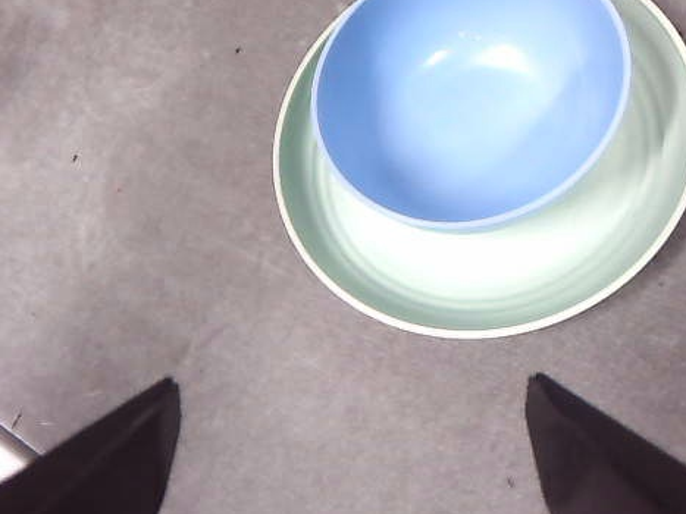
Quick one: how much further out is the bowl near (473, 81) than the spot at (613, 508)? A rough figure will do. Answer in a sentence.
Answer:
The front-to-back separation from the spot at (613, 508) back to the bowl near (473, 81) is 10 inches.
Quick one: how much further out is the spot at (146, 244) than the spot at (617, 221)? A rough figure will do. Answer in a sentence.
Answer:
The front-to-back separation from the spot at (617, 221) back to the spot at (146, 244) is 3 inches.
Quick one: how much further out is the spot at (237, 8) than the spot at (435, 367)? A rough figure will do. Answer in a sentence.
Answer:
The front-to-back separation from the spot at (435, 367) back to the spot at (237, 8) is 4 inches.
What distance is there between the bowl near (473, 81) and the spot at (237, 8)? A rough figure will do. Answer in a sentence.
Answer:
Between the bowl near (473, 81) and the spot at (237, 8), the distance is 6 inches.
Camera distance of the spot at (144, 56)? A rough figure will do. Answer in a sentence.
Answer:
The spot at (144, 56) has a depth from the camera of 17 inches.
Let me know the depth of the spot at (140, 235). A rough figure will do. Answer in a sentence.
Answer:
The depth of the spot at (140, 235) is 15 inches.
